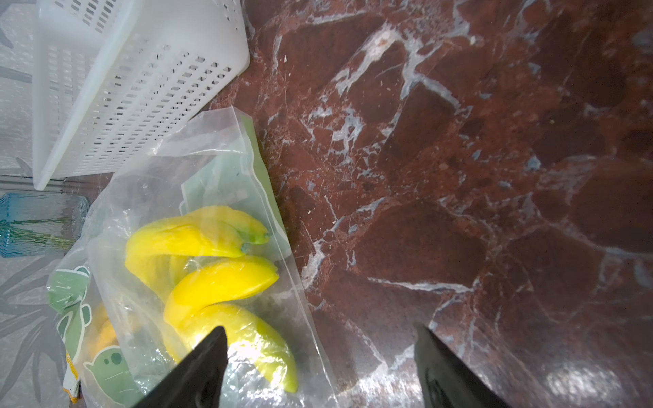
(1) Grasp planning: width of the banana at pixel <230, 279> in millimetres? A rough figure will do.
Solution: approx. 28 mm
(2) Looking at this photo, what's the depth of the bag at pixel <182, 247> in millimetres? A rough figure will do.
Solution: approx. 181 mm
